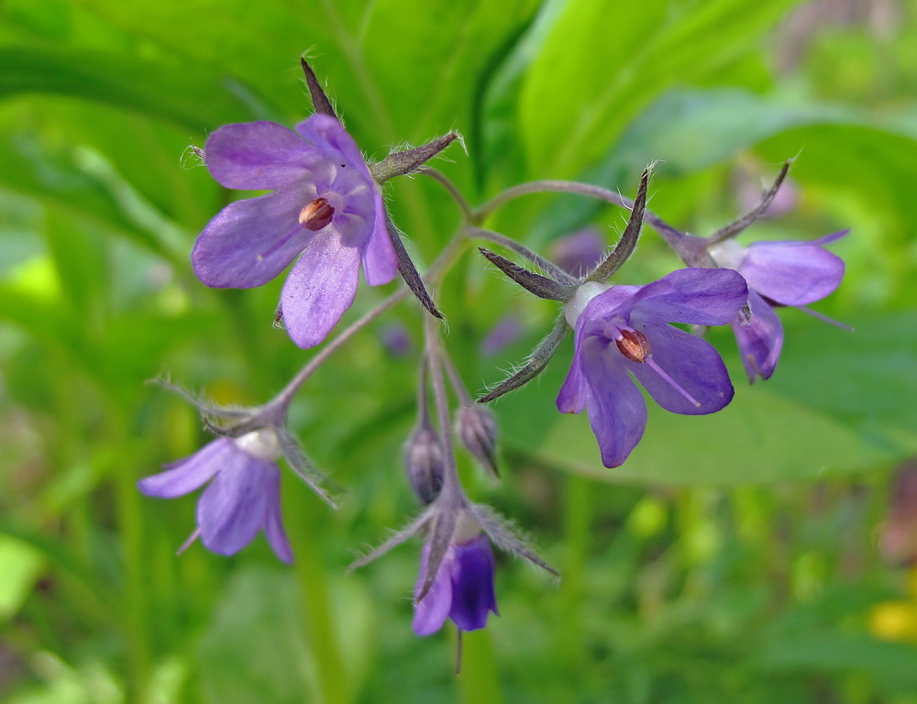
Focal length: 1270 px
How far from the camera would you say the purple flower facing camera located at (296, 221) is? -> Approx. 3.5 in.
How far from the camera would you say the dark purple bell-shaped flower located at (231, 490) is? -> Approx. 3.9 in.
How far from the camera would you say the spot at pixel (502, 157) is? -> Approx. 5.1 in.
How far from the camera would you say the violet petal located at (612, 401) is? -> Approx. 3.4 in.
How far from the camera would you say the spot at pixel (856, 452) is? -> Approx. 4.2 in.
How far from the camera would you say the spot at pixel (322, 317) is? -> Approx. 3.3 in.
